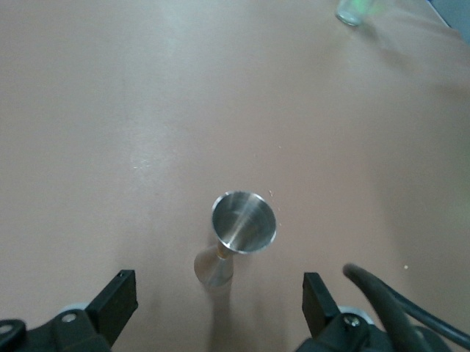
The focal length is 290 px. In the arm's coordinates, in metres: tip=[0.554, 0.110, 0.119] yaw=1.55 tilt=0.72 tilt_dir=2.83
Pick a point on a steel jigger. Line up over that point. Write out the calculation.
Steel jigger: at (239, 233)
Spot straight below the gripper: (195, 319)
Error right in the picture ≈ 0.022 m
Error up in the picture ≈ 0.051 m
Picture right, in the arm's axes = (cos(yaw), sin(yaw)) = (cos(1.55), sin(1.55)) = (0.021, 1.000)
Picture up, in the arm's axes = (-sin(yaw), cos(yaw)) = (-1.000, 0.021)
Move = error right × picture right + error up × picture up = 0.022 × (0.021, 1.000) + 0.051 × (-1.000, 0.021) = (-0.051, 0.023) m
New position = tip + move = (0.554, 0.110) + (-0.051, 0.023) = (0.503, 0.133) m
Distance to move = √((-0.051)² + 0.023²) = 0.056 m
Already lined up (within 0.02 m)? 0.056 ≥ 0.02, so no
